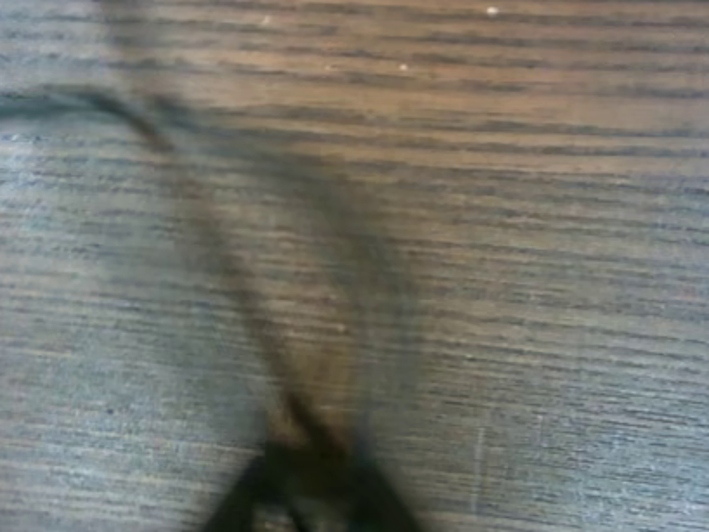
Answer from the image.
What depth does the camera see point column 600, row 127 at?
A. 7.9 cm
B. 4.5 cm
A
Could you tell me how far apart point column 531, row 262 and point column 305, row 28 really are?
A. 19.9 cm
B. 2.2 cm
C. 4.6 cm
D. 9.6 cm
C
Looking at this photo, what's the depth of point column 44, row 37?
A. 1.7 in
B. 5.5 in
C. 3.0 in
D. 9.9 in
C
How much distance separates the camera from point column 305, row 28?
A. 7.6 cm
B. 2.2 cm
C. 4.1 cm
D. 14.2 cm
A
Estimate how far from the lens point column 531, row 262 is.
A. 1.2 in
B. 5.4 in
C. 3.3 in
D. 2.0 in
C
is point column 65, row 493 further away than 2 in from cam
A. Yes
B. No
A
